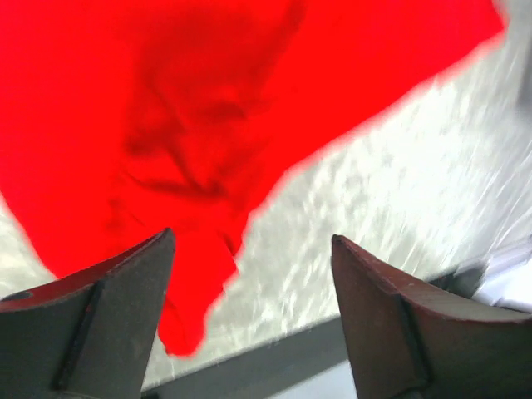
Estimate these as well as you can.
### Quick one: is the red cloth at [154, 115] leftward of the tool tip?
Yes

### Along the gripper's pointing direction, would the red cloth lie beyond a 2 in advance?
Yes

